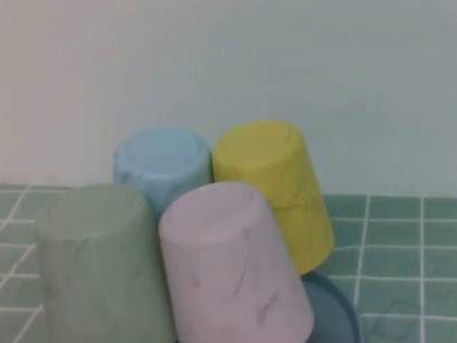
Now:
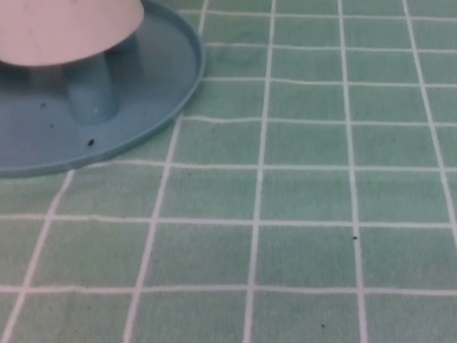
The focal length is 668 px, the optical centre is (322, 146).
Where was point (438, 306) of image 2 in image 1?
out of view
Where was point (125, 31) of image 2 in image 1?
[300, 342]
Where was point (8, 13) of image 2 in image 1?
[207, 339]
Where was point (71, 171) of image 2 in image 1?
out of view
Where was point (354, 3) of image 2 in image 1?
out of view
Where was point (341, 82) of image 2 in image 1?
out of view
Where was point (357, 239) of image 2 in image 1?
out of view
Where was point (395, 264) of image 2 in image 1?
out of view
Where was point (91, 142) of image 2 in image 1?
out of view
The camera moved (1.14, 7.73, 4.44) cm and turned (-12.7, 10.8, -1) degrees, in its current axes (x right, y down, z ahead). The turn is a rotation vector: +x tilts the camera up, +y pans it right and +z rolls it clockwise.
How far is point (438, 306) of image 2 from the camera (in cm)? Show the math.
Match in image 1: out of view, so can't triangulate
Estimated depth ≈ 28.6 cm
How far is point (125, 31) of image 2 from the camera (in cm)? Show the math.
Match in image 1: (300, 342)
Lens distortion: small
With the camera's turn undone = (300, 342) rotated by (12.7, -10.8, 1) degrees = (172, 190)
Shift in y = 190 - 31 = 159 px
Pixels from centre = 190 - 146 = 44 px
Depth = (focal length * move down - pixels from centre * move ahead) / shift = (668 * 7.73 - 44 * 4.44) / 159 = (5163.64 - 195.36) / 159 = 4968.28 / 159 = 31.2 cm
